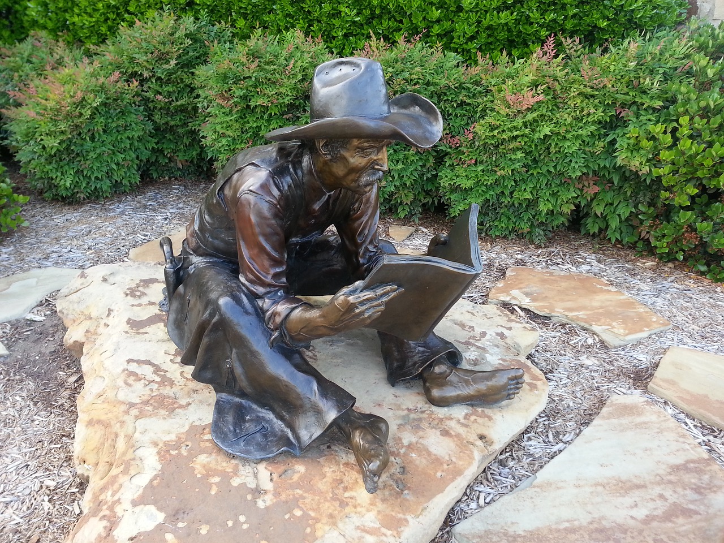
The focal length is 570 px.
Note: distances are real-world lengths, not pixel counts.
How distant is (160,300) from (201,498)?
162 centimetres

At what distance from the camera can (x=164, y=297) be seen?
3.23 metres

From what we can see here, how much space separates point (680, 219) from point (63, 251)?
4.98 metres

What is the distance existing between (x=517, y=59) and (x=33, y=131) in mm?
4546

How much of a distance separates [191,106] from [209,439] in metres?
4.41

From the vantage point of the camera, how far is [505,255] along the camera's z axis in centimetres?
471

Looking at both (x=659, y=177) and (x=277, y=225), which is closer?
(x=277, y=225)

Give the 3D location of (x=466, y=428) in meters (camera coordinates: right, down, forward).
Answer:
(0.46, 0.69, 2.53)

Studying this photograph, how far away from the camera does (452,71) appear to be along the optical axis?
15.2 feet

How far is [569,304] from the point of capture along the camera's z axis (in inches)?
154

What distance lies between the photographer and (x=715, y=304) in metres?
3.98

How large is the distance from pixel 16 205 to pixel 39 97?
1071 millimetres

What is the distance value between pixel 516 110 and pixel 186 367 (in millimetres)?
3078

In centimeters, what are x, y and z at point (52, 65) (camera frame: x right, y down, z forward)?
(-349, -232, 647)

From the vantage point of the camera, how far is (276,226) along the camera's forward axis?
2305 millimetres

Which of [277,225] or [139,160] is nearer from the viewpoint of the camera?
[277,225]

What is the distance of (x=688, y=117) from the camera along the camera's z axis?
13.0ft

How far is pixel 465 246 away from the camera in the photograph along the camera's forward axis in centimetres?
239

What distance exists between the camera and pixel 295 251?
2.89 m

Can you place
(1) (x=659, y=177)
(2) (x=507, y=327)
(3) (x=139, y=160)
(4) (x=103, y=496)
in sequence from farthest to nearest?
(3) (x=139, y=160) > (1) (x=659, y=177) > (2) (x=507, y=327) > (4) (x=103, y=496)

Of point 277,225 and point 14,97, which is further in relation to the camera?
point 14,97

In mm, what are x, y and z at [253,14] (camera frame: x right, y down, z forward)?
(-1149, -2706, 6047)

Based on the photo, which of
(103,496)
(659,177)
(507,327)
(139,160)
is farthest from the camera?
(139,160)
